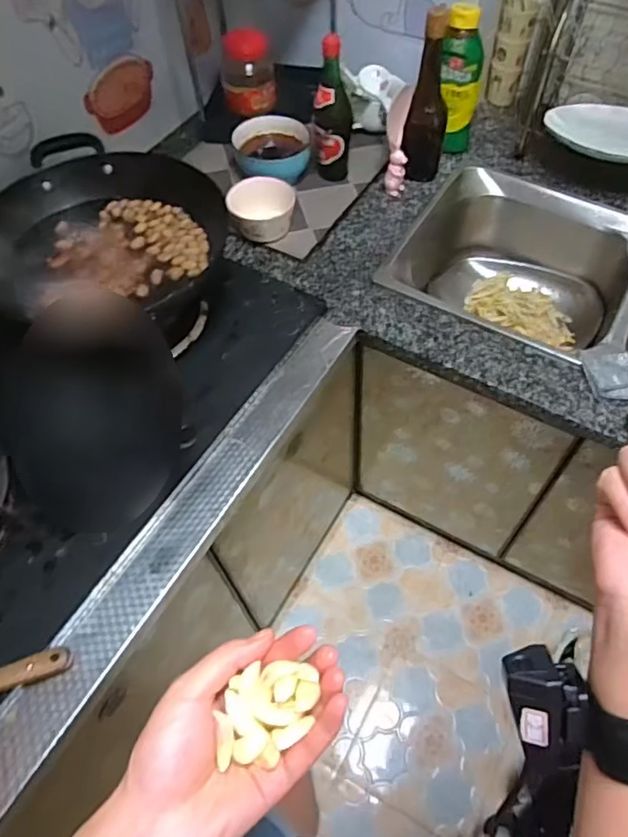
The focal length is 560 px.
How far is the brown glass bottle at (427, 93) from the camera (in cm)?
98.6
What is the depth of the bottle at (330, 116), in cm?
97.9
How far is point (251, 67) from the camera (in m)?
1.03
